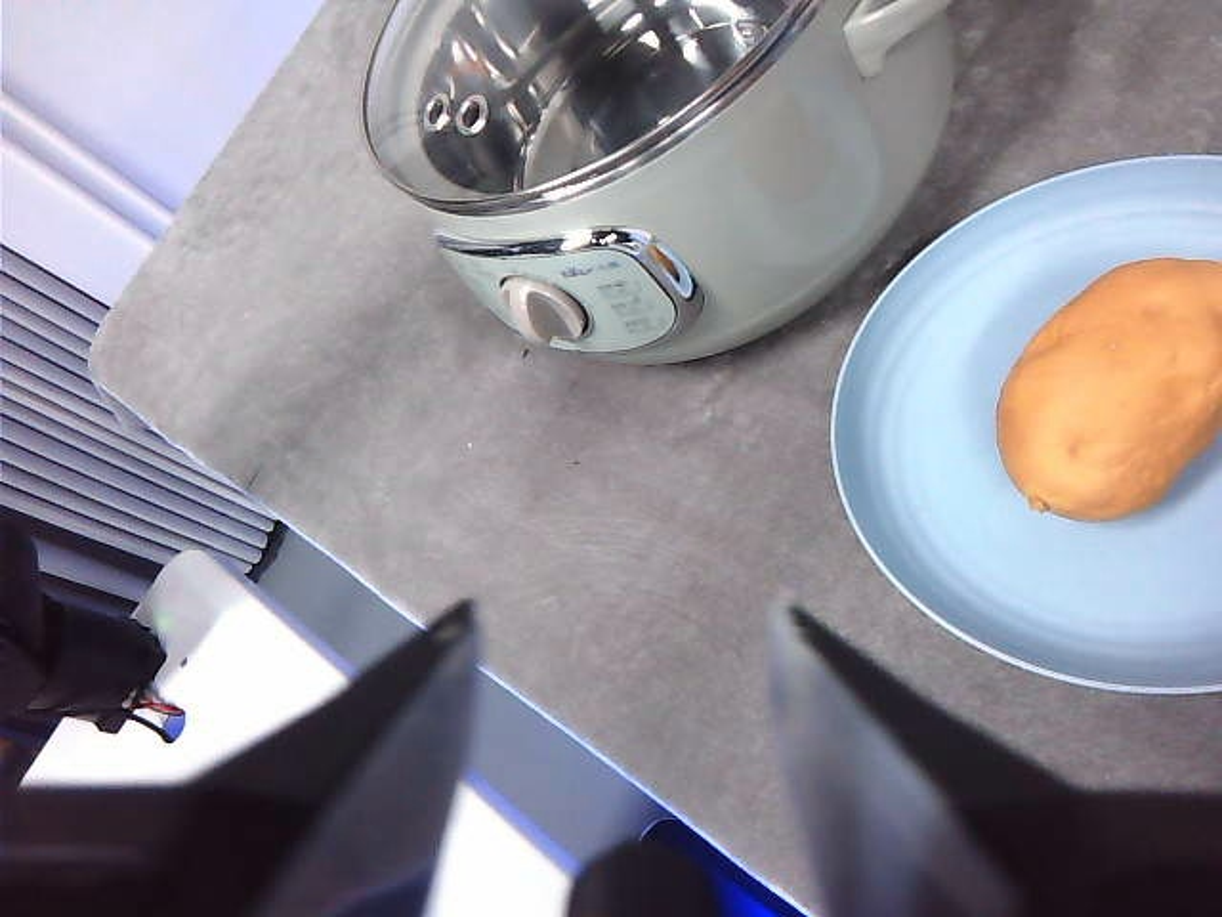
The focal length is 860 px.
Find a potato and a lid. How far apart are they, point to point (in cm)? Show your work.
Potato: at (1110, 405), depth: about 26.5 cm
Lid: at (503, 104), depth: about 44.2 cm
Gap across the image: about 26.8 cm
Depth gap = 44.2 - 26.5 = 17.7 cm
Total distance = sqrt(gap across the image^2 + depth gap^2) = sqrt(26.8^2 + 17.7^2) = 32.1 cm
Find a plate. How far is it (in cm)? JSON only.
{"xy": [1089, 602], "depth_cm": 29.0}
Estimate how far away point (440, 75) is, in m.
0.423
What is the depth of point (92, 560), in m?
1.438
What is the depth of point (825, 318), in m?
0.394
